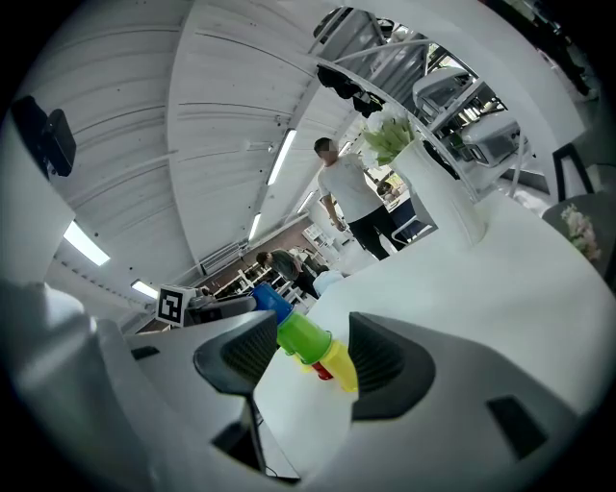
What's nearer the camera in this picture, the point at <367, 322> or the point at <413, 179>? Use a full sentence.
When the point at <367, 322> and the point at <413, 179> are compared by distance to the camera, the closer is the point at <367, 322>.
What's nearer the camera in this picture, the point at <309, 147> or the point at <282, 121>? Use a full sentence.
When the point at <309, 147> and the point at <282, 121> are compared by distance to the camera, the closer is the point at <282, 121>.
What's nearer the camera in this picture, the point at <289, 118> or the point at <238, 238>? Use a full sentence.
When the point at <289, 118> and the point at <238, 238> are compared by distance to the camera, the closer is the point at <289, 118>.
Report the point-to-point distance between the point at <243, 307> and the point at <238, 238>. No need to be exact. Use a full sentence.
A straight line from the point at <243, 307> to the point at <238, 238> would be 4.8 meters long.
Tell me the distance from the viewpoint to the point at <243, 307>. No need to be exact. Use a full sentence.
The camera is separated from the point at <243, 307> by 0.2 meters.
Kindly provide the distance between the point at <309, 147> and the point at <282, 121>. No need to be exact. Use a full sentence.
The vector from the point at <309, 147> to the point at <282, 121> has a length of 1.3 meters.
